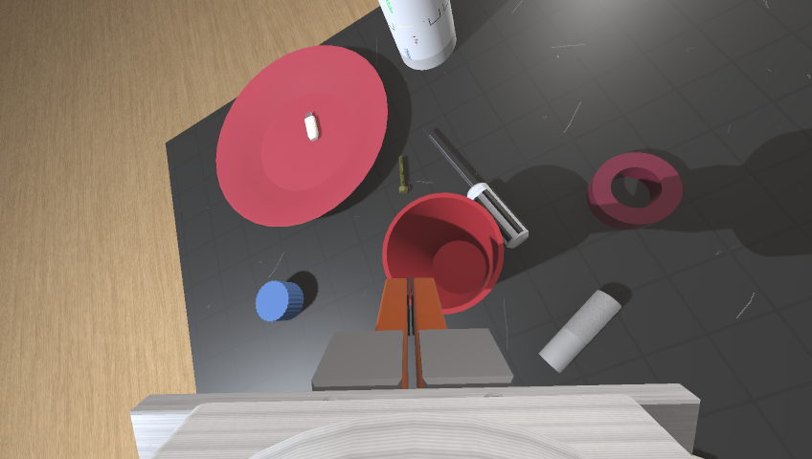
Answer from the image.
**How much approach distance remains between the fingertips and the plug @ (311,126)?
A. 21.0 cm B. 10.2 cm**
A

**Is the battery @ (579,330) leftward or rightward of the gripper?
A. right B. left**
A

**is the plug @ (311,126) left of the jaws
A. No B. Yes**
B

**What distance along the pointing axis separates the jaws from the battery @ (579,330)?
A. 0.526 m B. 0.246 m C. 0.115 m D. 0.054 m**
D

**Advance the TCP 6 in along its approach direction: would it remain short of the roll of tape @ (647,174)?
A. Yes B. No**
B

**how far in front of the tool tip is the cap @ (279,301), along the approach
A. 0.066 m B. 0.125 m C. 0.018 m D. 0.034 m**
B

